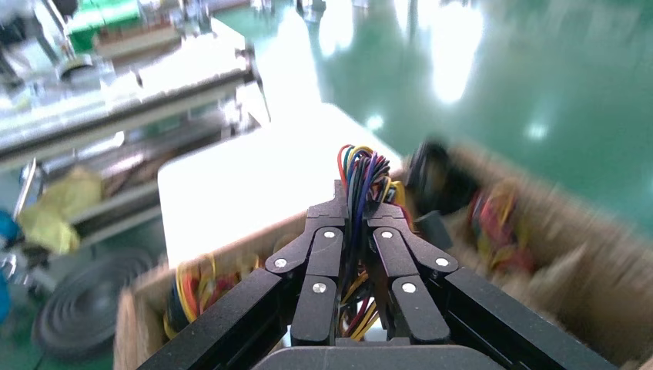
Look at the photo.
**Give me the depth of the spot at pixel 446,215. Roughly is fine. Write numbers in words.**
thirty-seven centimetres

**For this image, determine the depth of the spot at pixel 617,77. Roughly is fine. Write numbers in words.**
two hundred thirty-eight centimetres

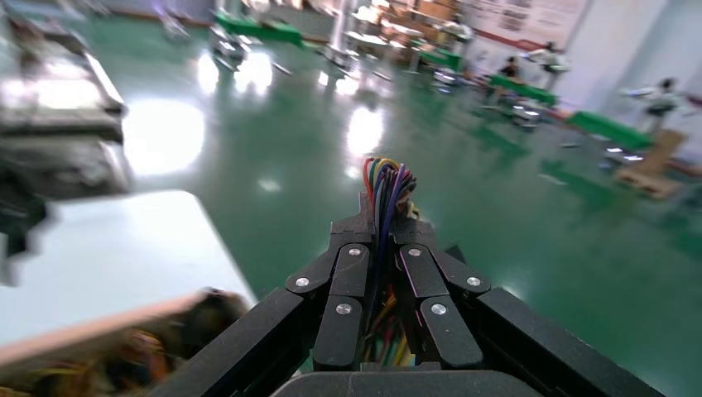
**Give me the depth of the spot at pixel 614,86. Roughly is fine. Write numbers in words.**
four hundred sixty-two centimetres

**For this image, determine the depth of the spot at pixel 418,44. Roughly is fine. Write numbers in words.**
five hundred sixty-eight centimetres

